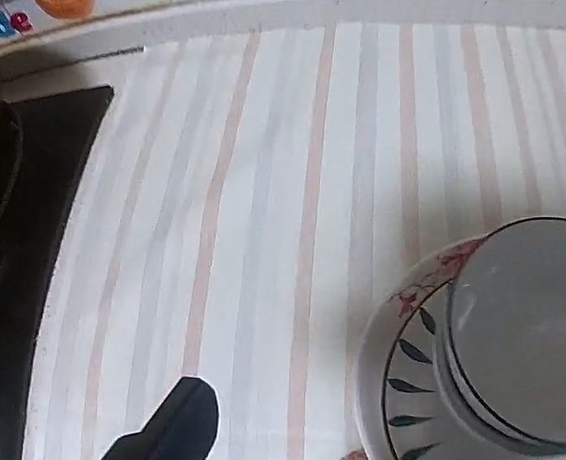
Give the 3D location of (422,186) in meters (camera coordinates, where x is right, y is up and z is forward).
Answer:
(0.115, 0.036, 0.400)

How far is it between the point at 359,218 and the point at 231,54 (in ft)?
0.817

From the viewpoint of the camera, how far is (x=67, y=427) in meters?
0.359

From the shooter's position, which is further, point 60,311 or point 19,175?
point 19,175

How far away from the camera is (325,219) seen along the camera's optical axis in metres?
0.403

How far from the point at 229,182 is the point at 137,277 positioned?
11.5cm

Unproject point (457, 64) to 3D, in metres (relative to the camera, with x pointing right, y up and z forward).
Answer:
(0.169, 0.168, 0.458)

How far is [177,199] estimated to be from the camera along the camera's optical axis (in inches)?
17.30

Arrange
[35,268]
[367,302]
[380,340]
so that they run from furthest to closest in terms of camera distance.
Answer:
1. [35,268]
2. [367,302]
3. [380,340]

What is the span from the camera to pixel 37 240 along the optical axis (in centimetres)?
44.9

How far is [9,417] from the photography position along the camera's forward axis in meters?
0.368

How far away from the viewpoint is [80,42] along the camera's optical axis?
1.847 ft

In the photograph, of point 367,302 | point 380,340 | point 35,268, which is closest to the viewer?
point 380,340

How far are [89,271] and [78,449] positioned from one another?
0.152 metres

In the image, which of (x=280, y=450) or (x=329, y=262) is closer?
(x=280, y=450)

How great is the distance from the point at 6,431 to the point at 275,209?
0.311m

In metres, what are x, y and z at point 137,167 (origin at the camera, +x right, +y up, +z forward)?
(-0.144, 0.060, 0.468)

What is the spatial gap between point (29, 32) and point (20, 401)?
0.458 m

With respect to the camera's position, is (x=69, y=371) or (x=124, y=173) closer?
(x=69, y=371)

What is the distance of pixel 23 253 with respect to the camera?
44.5 cm

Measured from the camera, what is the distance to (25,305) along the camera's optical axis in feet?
1.370

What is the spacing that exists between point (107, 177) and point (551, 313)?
40.9cm

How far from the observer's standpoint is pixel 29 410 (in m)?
0.372
